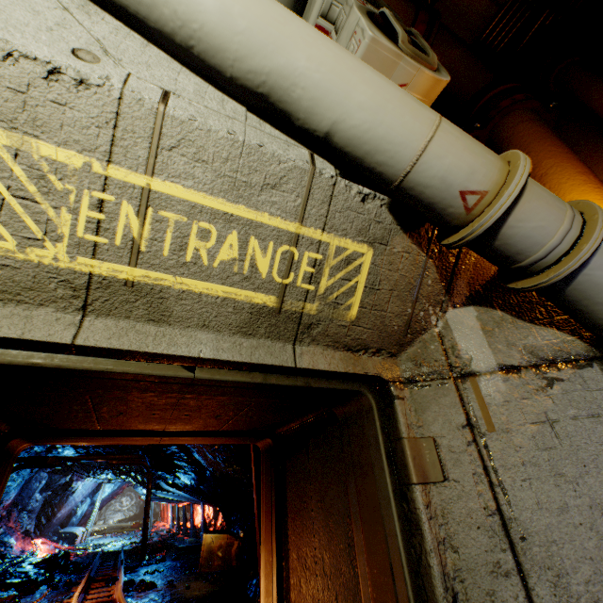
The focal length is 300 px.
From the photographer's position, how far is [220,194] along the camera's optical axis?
3.94 feet

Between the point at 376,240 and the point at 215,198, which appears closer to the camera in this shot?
the point at 215,198

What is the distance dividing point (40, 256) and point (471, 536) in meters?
1.98

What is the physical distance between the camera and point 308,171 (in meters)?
1.32

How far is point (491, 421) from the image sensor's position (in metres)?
1.46

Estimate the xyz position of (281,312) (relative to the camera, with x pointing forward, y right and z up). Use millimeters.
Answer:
(1392, -93, -50)

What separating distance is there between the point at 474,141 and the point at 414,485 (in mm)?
1497

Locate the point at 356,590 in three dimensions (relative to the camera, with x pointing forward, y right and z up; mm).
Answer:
(1551, 284, -1485)

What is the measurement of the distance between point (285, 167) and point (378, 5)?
8.78 feet

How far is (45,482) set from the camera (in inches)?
659

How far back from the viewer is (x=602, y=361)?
1.50 metres

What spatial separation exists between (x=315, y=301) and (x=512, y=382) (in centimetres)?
109

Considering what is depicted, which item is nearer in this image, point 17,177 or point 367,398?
point 17,177

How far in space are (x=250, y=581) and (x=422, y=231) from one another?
901 centimetres

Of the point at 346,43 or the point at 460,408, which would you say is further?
the point at 346,43

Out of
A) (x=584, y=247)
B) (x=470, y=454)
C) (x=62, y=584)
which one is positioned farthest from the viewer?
(x=62, y=584)

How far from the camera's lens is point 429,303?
1717 millimetres

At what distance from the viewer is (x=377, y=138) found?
1185mm

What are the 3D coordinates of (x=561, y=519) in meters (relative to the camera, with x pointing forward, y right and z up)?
(1.23, 1.06, -0.89)

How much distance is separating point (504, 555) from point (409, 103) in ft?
6.02

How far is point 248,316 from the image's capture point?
1.34 meters

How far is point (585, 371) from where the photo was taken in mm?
1488

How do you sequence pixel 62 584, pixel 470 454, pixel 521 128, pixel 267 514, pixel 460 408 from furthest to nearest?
pixel 62 584 → pixel 521 128 → pixel 267 514 → pixel 460 408 → pixel 470 454
